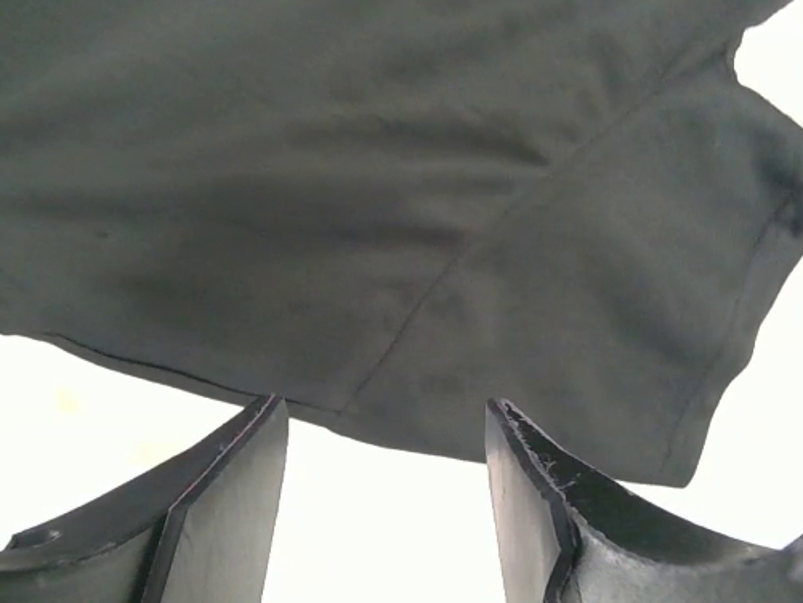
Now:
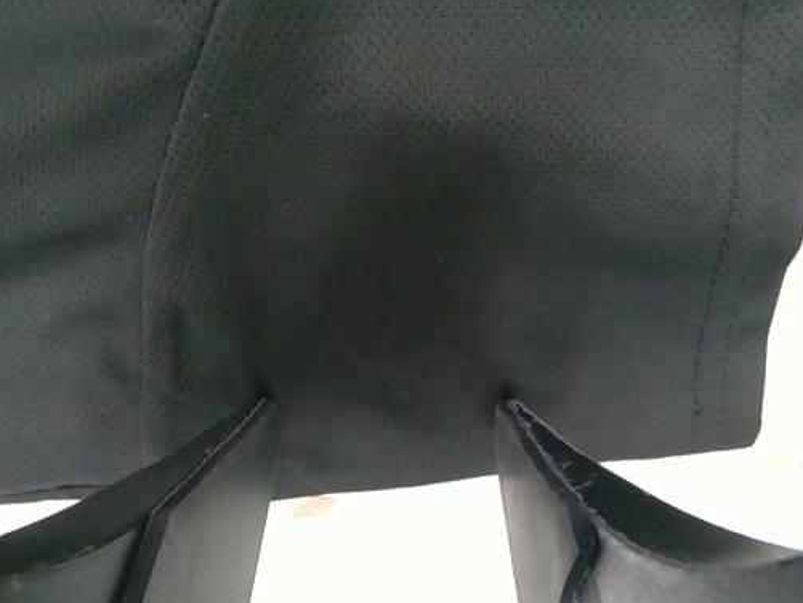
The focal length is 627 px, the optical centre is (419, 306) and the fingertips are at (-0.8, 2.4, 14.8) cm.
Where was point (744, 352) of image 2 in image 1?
[700, 423]
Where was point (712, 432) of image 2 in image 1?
[671, 471]
